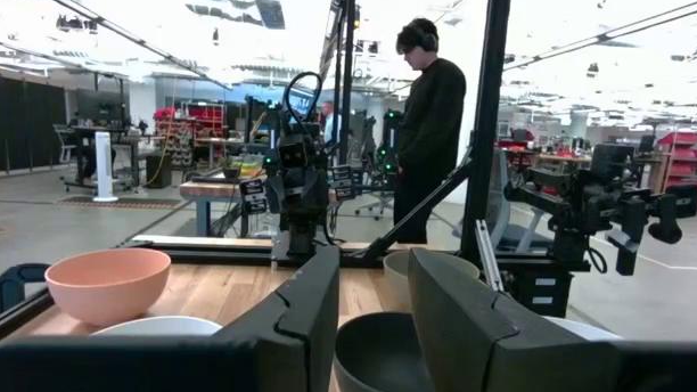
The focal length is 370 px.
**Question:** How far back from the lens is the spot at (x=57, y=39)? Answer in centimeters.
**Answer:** It's roughly 483.3 centimeters from the lens.

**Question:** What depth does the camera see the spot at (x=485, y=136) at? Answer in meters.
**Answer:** About 0.756 meters.

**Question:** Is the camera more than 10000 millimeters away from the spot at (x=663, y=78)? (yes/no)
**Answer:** no

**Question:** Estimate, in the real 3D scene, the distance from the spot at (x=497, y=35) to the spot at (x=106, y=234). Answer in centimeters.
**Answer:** About 394.4 centimeters, straight-line.

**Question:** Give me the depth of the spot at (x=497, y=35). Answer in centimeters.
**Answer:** Depth: 71.4 centimeters.

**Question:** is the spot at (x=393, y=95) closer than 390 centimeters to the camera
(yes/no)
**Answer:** no

